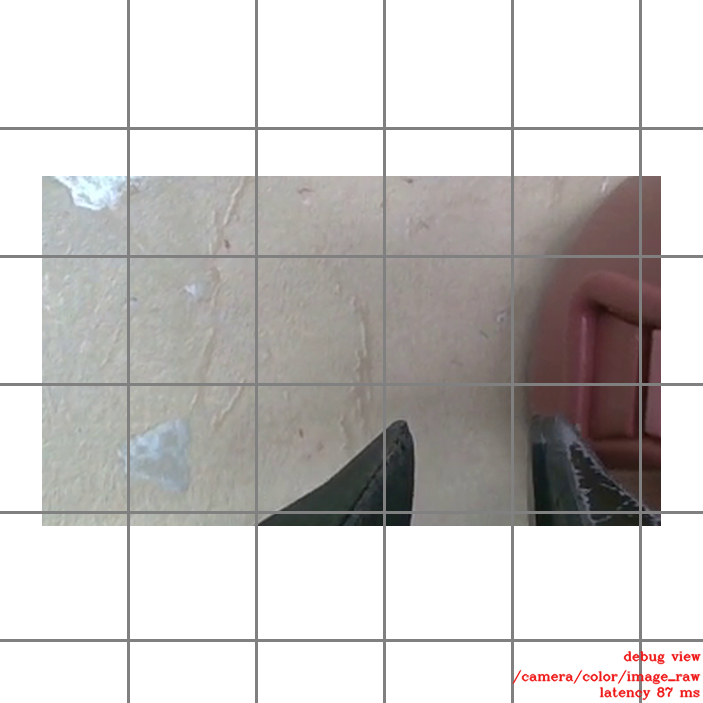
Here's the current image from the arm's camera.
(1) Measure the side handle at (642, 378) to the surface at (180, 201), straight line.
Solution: Somewhere around 12.3cm.
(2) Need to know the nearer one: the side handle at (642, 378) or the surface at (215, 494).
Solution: The side handle at (642, 378) is closest.
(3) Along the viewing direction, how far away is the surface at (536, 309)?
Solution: I'd estimate 22.3cm.
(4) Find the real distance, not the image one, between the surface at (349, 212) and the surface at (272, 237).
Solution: It comes to 2.2cm.
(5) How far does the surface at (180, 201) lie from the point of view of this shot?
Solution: It's 20.1cm away.
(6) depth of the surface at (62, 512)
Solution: Roughly 20.0cm from the viewpoint.
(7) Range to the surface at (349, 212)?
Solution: Close to 21.0cm.
